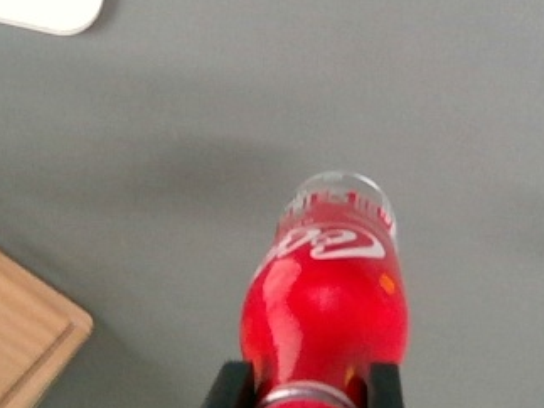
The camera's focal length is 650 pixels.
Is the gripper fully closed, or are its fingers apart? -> Its fingers are apart, with a bottle between them.
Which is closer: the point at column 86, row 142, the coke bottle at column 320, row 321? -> The coke bottle at column 320, row 321
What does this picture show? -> A gripper with dark fingers is around a red Coca-Cola bottle over a grey surface, with part of a wooden board at the left and the corner of a white object at the top left.
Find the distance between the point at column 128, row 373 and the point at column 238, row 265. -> 0.162 meters
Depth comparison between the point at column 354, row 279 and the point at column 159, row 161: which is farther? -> The point at column 159, row 161
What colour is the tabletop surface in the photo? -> Grey
